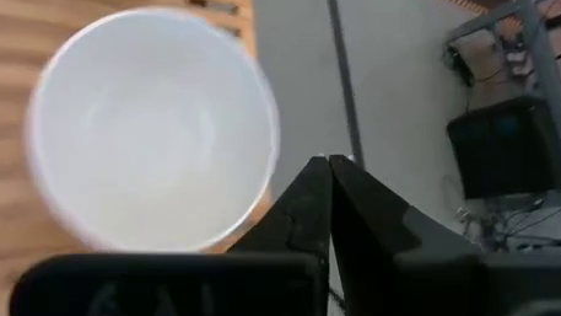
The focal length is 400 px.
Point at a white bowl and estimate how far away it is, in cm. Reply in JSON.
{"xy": [152, 121], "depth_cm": 28.3}
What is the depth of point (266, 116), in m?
0.279
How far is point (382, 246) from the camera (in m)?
0.061
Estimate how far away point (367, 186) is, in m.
0.083
